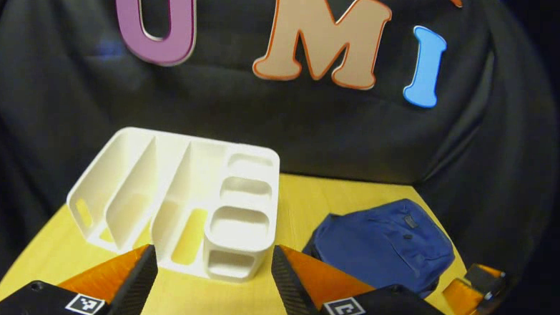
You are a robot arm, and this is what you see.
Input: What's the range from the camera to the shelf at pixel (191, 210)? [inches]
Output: ~19.3 in.
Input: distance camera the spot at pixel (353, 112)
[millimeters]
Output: ~582 mm.
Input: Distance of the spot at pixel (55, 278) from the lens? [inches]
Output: ~7.8 in.
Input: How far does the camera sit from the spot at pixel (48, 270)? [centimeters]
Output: ~20.2 cm.
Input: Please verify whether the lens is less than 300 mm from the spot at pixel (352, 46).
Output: No.
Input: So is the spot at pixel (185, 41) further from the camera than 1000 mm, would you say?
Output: No.
